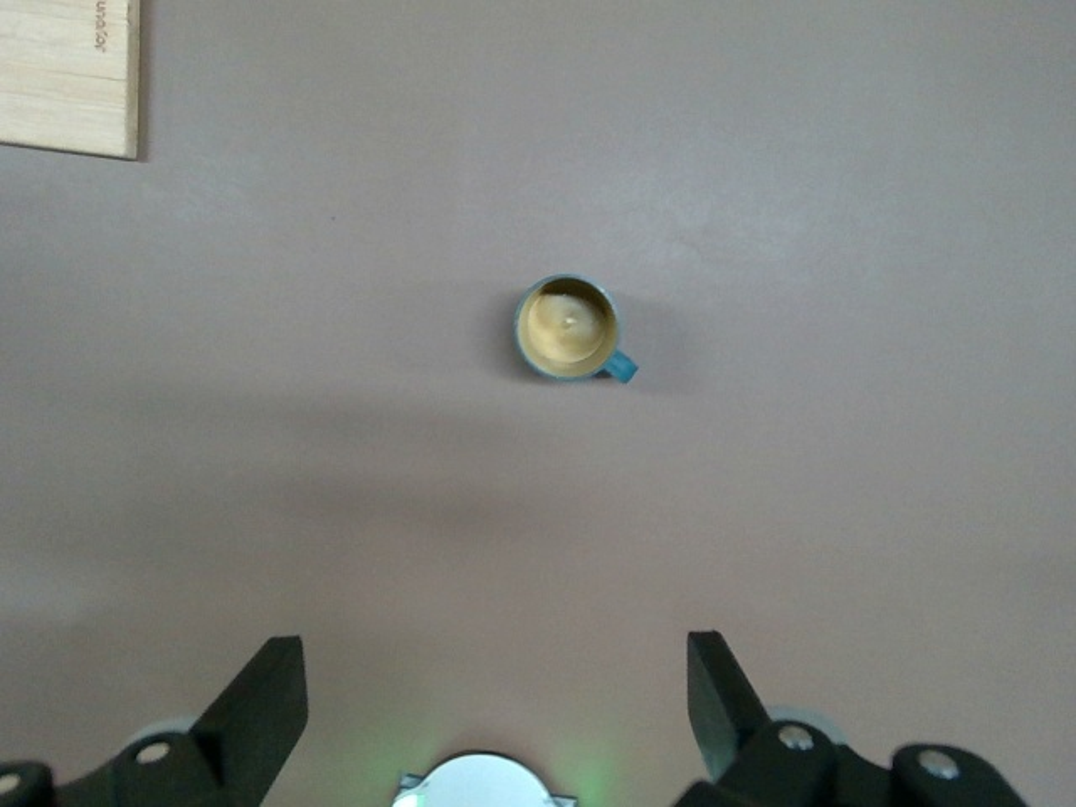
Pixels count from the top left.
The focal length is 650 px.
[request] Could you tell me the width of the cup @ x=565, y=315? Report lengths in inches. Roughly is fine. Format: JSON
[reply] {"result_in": 4}
